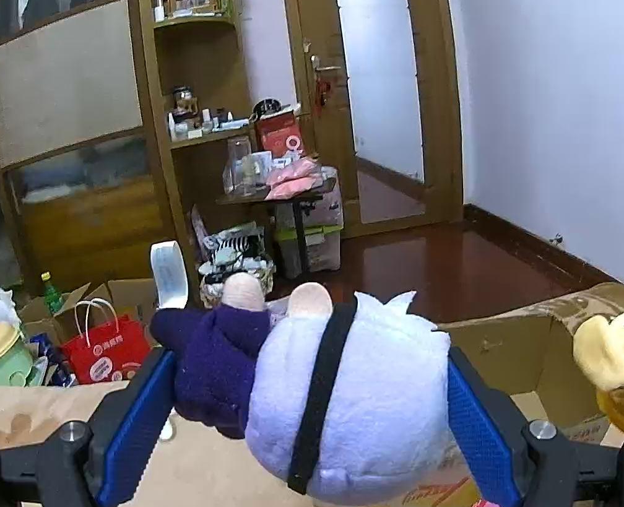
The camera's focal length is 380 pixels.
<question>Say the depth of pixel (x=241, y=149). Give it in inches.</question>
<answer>about 49.4 inches</answer>
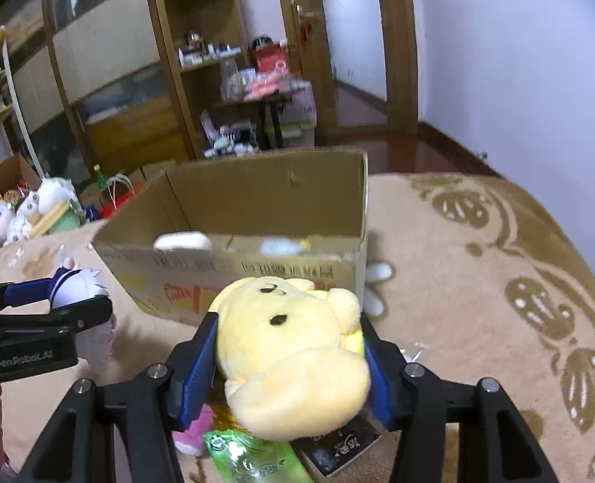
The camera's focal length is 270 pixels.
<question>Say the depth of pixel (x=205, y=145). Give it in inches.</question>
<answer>about 52.3 inches</answer>
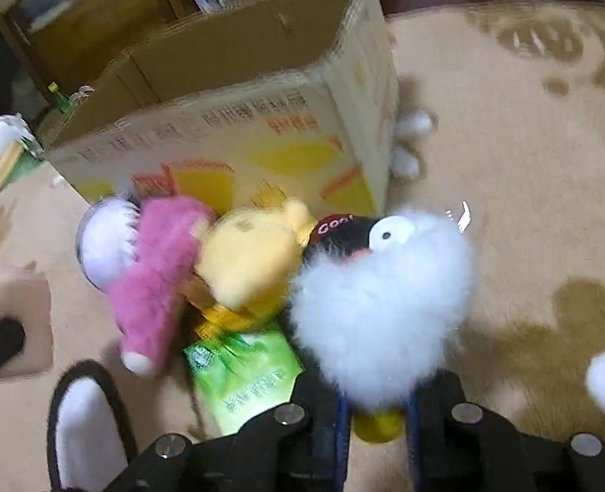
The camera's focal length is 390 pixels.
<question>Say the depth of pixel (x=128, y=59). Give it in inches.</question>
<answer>about 12.8 inches</answer>
